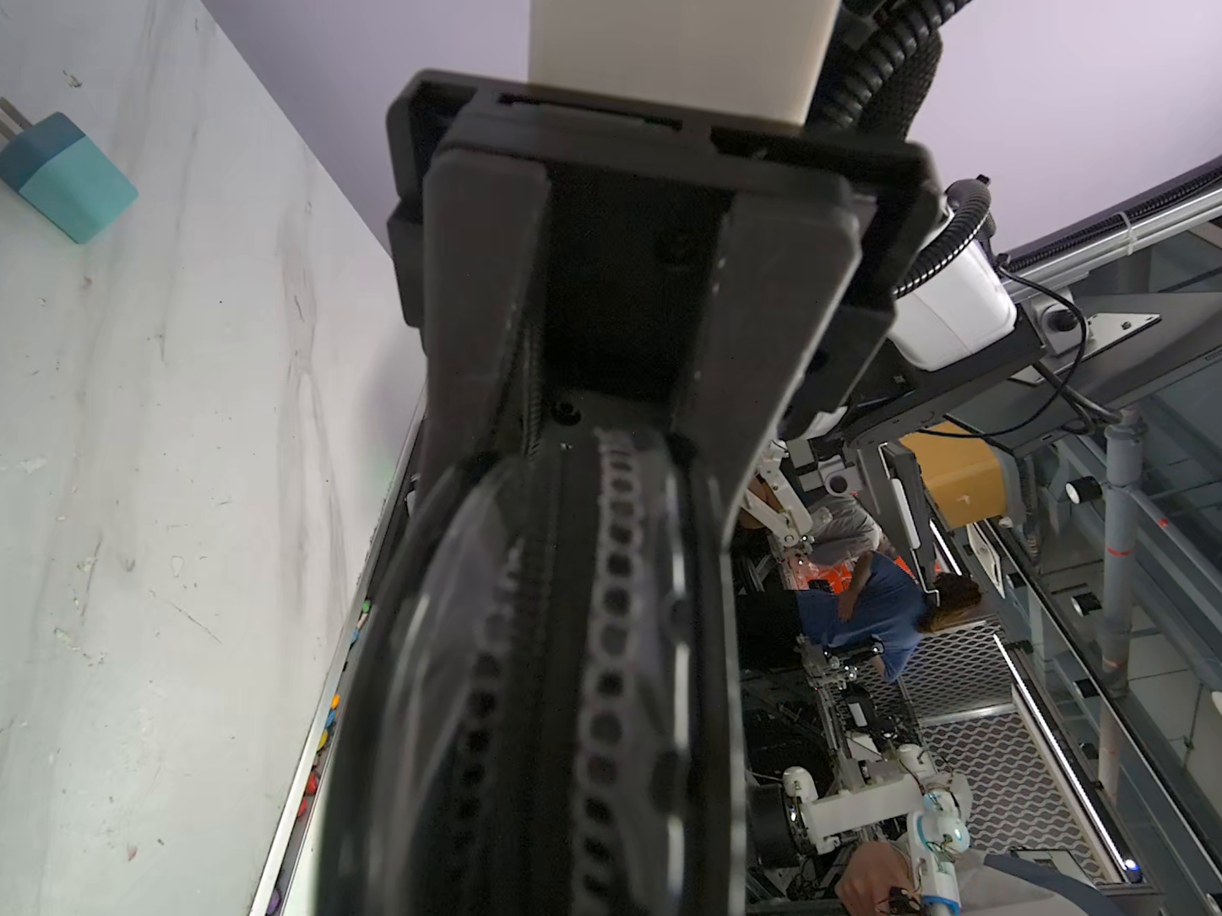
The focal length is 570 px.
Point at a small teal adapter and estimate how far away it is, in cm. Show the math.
Location: (52, 162)
Opposite edges: (19, 194), (80, 130)
Size in the image = √((80 − 19)² + (194 − 130)²) = 88 px
True size ≈ 4.4 cm
Depth = focal length × true size / size in the image = 570 × 4.4 / 88 = 28.5 cm
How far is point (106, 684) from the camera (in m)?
0.250
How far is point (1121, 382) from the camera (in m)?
0.529
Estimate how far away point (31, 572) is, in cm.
24.1
